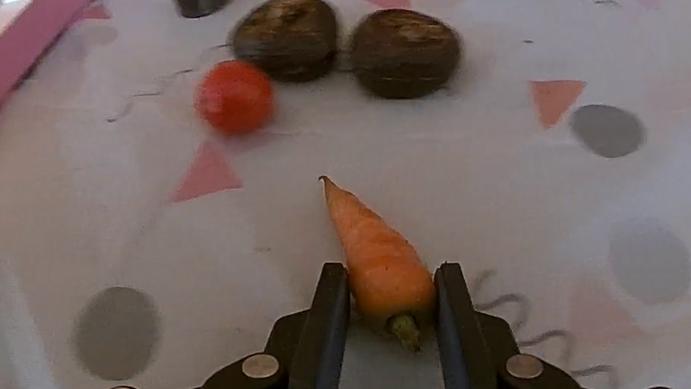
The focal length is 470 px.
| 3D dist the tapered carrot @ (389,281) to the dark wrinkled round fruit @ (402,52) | 93 mm |
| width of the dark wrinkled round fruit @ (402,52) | 42 mm |
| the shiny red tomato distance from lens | 156 mm |
